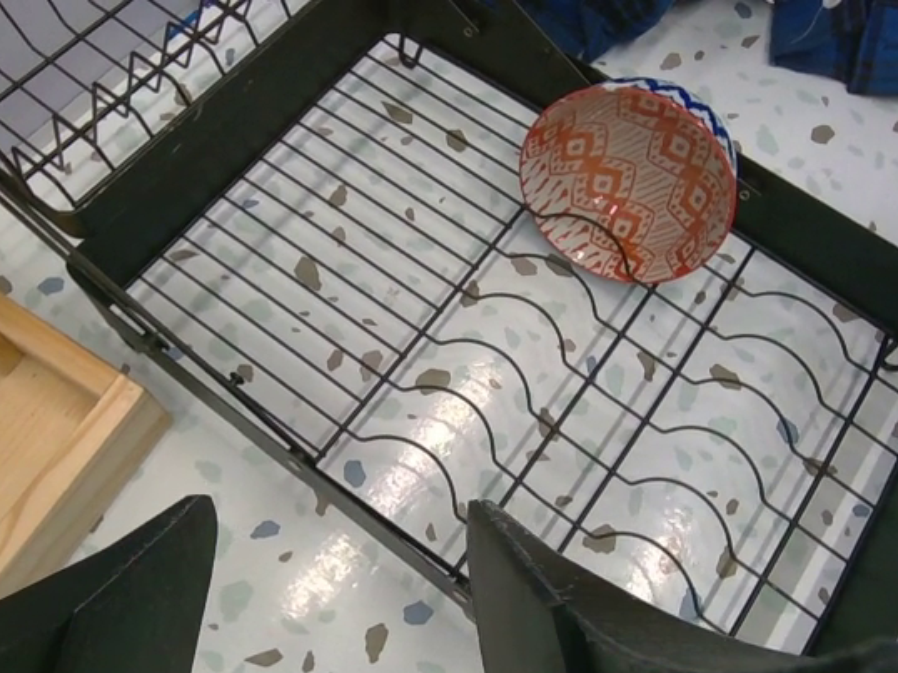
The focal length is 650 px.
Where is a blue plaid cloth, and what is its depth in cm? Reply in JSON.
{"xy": [845, 42], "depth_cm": 45.0}
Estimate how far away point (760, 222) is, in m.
0.38
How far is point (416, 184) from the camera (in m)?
0.42
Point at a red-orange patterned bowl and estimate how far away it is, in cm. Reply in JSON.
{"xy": [630, 157], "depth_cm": 34.2}
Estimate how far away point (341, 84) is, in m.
0.44
